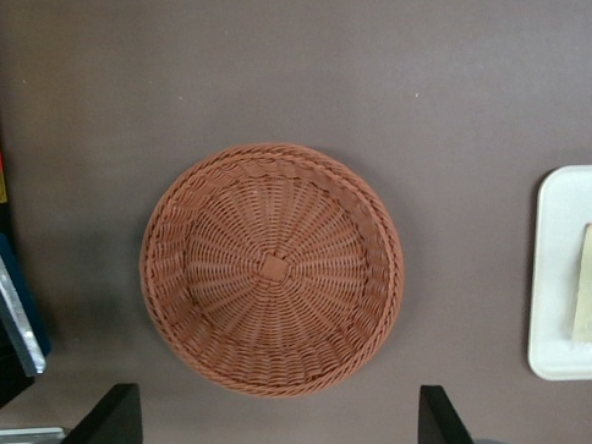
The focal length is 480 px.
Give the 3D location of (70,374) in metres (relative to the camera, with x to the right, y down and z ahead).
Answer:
(-0.296, 0.201, 0.628)

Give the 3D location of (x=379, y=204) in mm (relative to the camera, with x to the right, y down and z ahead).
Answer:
(88, -18, 497)

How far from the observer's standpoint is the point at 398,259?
0.506 meters

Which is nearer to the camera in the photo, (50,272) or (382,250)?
(382,250)

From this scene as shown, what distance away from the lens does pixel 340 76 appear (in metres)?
0.533

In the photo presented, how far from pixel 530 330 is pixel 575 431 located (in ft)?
0.525

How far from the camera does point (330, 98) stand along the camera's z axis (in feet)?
1.763

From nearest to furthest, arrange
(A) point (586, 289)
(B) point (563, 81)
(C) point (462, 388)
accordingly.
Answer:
(B) point (563, 81) < (A) point (586, 289) < (C) point (462, 388)

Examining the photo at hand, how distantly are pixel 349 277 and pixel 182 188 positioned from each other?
0.214m

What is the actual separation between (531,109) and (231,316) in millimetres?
423

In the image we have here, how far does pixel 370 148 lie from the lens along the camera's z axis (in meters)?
0.544

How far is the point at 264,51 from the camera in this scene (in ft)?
1.754

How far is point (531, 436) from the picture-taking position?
0.596 m

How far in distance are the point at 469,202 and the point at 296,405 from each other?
338 millimetres

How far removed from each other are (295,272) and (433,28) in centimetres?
31.2

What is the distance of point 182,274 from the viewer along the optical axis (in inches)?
22.59

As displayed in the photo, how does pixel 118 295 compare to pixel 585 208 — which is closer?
pixel 585 208

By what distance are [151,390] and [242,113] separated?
377mm

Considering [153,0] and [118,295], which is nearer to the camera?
[153,0]

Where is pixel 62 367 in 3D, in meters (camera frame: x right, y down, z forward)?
(-0.305, 0.191, 0.627)

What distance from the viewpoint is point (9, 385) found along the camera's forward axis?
1.844 feet

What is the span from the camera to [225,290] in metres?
0.575

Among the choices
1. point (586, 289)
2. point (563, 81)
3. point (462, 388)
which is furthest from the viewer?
point (462, 388)
